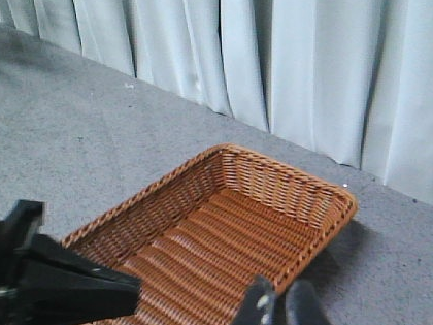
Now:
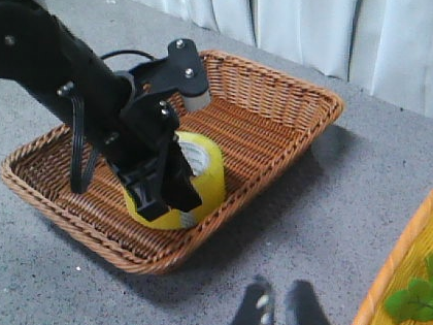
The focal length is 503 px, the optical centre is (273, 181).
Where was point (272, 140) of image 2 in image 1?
[286, 237]
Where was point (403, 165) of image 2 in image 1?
[418, 264]
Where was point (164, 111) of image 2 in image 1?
moved
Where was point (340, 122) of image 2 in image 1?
[353, 215]
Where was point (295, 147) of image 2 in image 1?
[310, 251]
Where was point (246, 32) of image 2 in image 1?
[260, 119]
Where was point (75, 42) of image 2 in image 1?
moved
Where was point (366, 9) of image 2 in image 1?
[377, 105]
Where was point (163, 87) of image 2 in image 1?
moved
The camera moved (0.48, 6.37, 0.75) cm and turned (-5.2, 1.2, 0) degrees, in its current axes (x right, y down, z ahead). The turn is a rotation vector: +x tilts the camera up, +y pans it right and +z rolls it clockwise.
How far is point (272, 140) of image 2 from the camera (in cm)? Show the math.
In image 1: (286, 237)
Lens distortion: small
With the camera's turn undone = (286, 237) rotated by (5.2, -1.2, 0) degrees = (275, 191)
Shift in y = 191 − 140 = 51 px
Pixels from centre = 191 − 181 = 10 px
Depth = (focal length × move down − pixels from centre × move ahead) ÷ shift = (503 × 6.37 − 10 × 0.75) ÷ 51 = (3204.11 − 7.5) ÷ 51 = 3196.61 ÷ 51 = 62.7 cm
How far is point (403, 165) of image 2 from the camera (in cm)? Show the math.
In image 1: (418, 264)
Lens distortion: small
With the camera's turn undone = (418, 264) rotated by (5.2, -1.2, 0) degrees = (405, 217)
Shift in y = 217 − 165 = 52 px
Pixels from centre = 217 − 181 = 36 px
Depth = (focal length × move down − pixels from centre × move ahead) ÷ shift = (503 × 6.37 − 36 × 0.75) ÷ 52 = (3204.11 − 27) ÷ 52 = 3177.11 ÷ 52 = 61.1 cm
